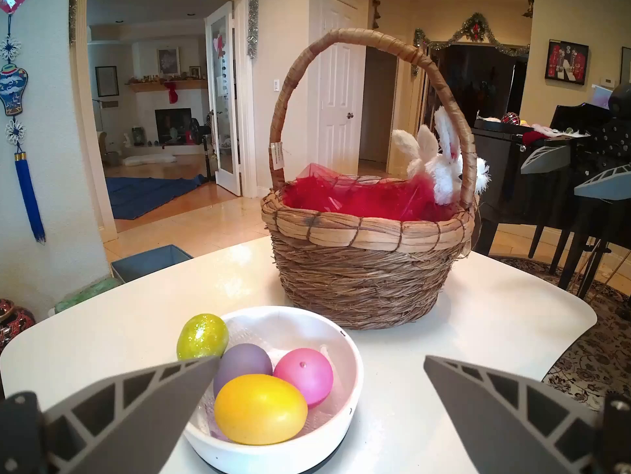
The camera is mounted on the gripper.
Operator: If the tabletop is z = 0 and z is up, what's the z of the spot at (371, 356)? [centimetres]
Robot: 0.0
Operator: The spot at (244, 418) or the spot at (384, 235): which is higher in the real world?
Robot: spot at (384, 235)
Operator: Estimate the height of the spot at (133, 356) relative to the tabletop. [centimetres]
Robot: 0.0
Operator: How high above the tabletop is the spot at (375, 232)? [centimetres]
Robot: 12.0
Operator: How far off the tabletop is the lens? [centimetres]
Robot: 21.5
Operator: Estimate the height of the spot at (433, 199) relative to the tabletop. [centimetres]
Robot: 12.5
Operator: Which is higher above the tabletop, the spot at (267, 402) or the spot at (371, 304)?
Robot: spot at (267, 402)
